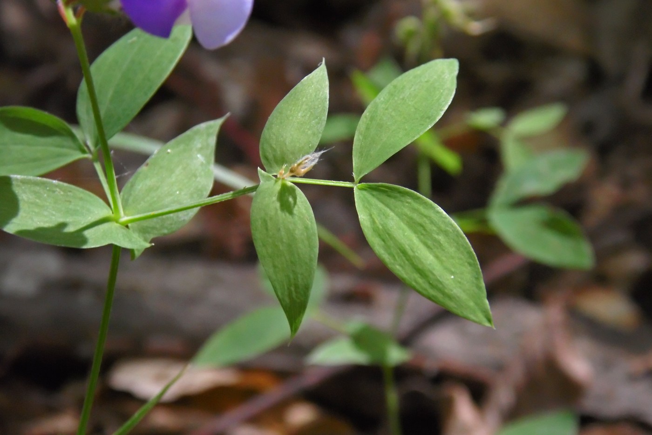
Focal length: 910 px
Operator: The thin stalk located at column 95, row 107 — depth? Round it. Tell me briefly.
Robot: Looks like 15cm.
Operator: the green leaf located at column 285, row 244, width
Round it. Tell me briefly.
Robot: roughly 1cm
